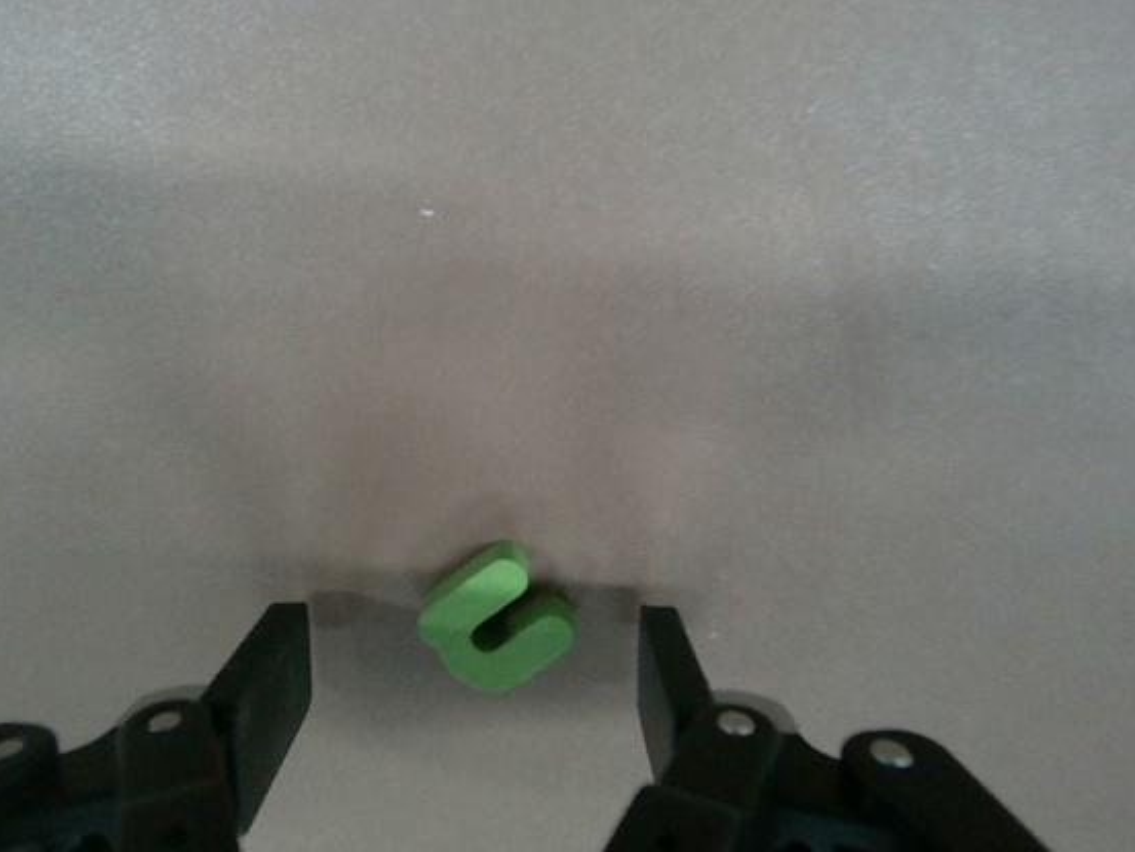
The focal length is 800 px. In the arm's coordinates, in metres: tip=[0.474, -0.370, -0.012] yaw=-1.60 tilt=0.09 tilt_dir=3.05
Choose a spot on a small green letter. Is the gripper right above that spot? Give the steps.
Small green letter: pixel (497, 614)
Where the gripper would land: (471, 668)
Offset right in the picture ≈ 0.006 m
Offset up in the picture ≈ 0.014 m
Picture right, in the arm's axes = (cos(yaw), sin(yaw)) = (cos(-1.60), sin(-1.60)) = (-0.029, -1.000)
Picture up, in the arm's axes = (-sin(yaw), cos(yaw)) = (1.000, -0.029)
Move = offset right × picture right + offset up × picture up = 0.006 × (-0.029, -1.000) + 0.014 × (1.000, -0.029) = (0.014, -0.006) m
Goal = tip + move = (0.474, -0.370) + (0.014, -0.006) = (0.488, -0.376) m
Distance to move = √(0.014² + (-0.006)²) = 0.015 m
Lined up (within 0.02 m)? 0.015 < 0.02, so yes
